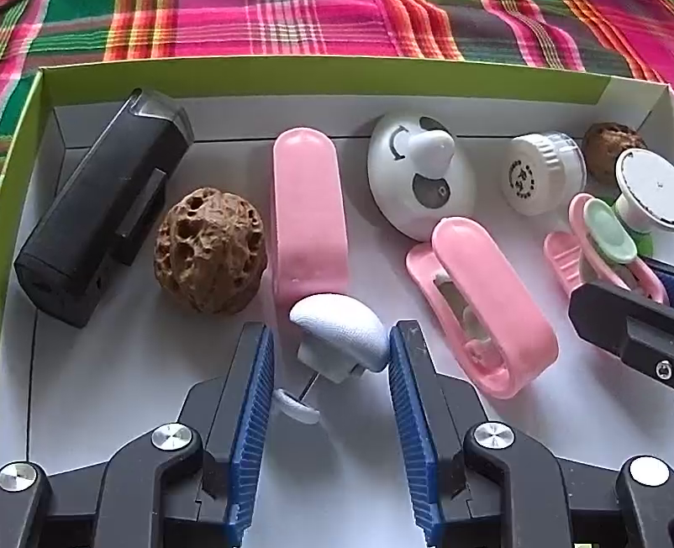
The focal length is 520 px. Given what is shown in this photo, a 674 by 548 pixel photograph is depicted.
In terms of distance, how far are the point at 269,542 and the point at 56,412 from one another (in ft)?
0.198

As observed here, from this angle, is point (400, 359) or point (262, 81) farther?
point (262, 81)

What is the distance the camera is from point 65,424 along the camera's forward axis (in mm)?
113

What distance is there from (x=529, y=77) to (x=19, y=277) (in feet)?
0.562

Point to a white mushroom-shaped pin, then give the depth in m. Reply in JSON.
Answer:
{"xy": [336, 333], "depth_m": 0.113}

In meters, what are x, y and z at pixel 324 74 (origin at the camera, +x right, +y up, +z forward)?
(-0.004, 0.061, 0.151)

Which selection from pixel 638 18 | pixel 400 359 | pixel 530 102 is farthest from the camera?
pixel 638 18

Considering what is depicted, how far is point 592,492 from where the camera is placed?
7.1cm

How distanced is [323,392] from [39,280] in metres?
0.075

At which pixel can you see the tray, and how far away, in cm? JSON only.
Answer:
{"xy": [11, 240], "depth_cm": 11.0}

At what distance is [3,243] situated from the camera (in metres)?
0.105

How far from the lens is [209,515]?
0.072 m

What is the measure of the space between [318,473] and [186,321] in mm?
52

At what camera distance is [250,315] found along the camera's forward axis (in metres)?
0.137

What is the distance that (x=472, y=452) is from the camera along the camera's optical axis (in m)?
0.079

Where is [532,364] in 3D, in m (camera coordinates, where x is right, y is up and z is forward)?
(0.049, -0.024, 0.122)

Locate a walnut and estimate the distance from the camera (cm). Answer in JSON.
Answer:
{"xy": [210, 249], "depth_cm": 11.5}

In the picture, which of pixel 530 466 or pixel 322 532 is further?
pixel 322 532

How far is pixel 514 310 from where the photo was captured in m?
0.124

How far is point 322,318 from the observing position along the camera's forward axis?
0.114m
